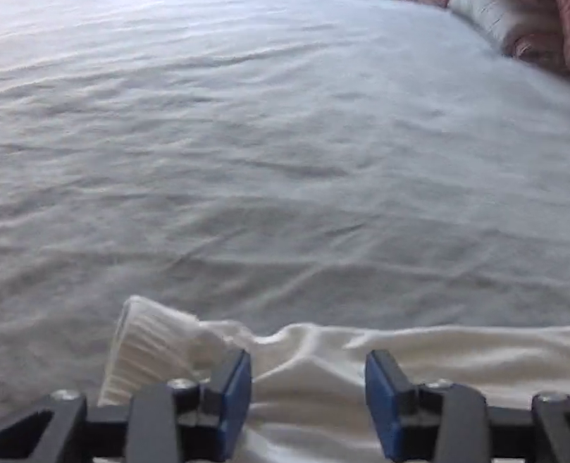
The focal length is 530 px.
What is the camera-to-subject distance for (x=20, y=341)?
18.3 cm

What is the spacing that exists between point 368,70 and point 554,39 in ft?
1.843

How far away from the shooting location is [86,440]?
8.8 centimetres

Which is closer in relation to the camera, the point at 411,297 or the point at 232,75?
the point at 411,297

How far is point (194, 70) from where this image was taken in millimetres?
514

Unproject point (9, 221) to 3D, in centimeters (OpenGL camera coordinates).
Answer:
(-14.3, 0.5, -24.7)

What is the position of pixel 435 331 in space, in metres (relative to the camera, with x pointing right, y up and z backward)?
(0.062, -0.042, -0.211)

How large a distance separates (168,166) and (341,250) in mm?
125

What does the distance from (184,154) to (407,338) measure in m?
0.199

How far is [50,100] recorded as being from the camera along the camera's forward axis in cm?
39.6

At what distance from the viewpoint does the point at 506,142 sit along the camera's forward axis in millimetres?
479

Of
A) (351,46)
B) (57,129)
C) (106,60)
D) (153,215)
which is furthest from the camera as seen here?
(351,46)

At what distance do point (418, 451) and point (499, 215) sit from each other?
0.881ft

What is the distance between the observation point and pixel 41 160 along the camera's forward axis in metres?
0.307

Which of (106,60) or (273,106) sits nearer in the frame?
(273,106)

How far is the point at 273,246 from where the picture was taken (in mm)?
265

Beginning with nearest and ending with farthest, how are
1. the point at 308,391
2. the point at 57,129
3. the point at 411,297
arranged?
1. the point at 308,391
2. the point at 411,297
3. the point at 57,129

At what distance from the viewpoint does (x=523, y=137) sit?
0.506 metres

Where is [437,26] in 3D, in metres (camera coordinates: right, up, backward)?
(0.345, 0.472, -1.108)

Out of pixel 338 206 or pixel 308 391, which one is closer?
pixel 308 391

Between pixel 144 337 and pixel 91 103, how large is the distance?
0.980 ft

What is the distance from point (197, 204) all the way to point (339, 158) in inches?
5.01

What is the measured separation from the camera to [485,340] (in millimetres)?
211
